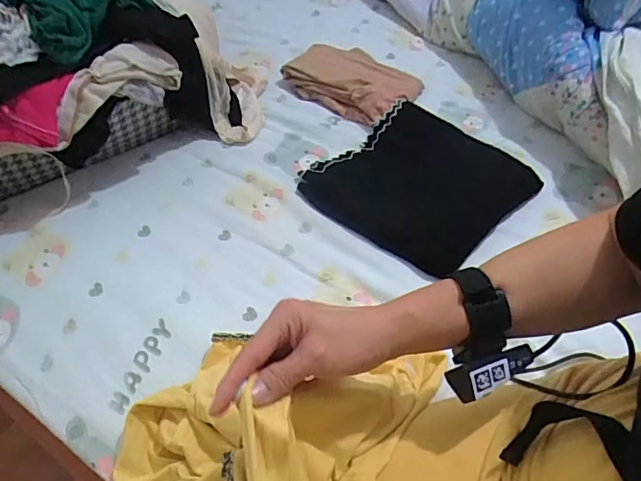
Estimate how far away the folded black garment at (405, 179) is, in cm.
74.3
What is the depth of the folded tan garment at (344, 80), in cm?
91.8
